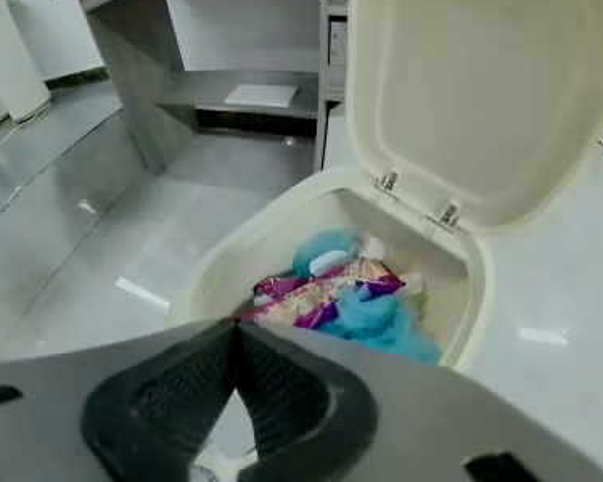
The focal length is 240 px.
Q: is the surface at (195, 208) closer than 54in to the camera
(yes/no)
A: yes
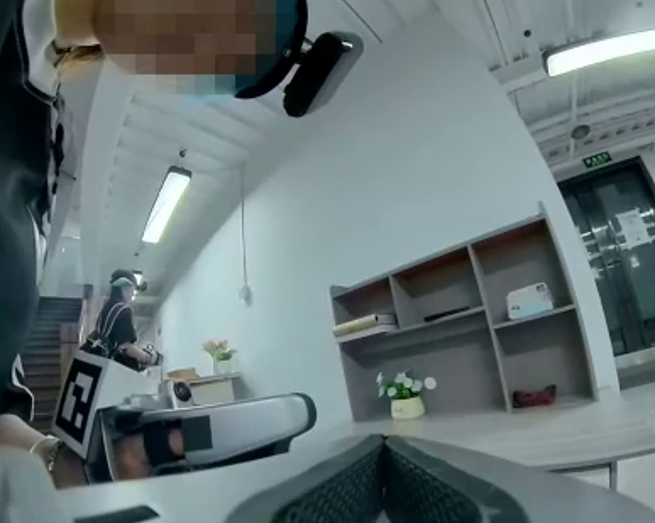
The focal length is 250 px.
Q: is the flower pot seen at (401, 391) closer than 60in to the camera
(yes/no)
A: yes
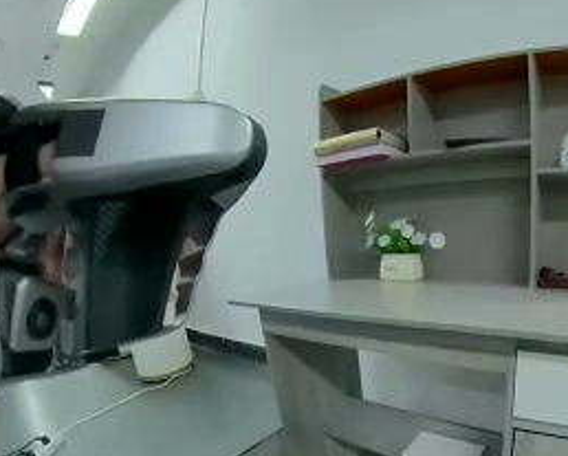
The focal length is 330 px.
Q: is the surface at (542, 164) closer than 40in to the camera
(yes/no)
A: yes
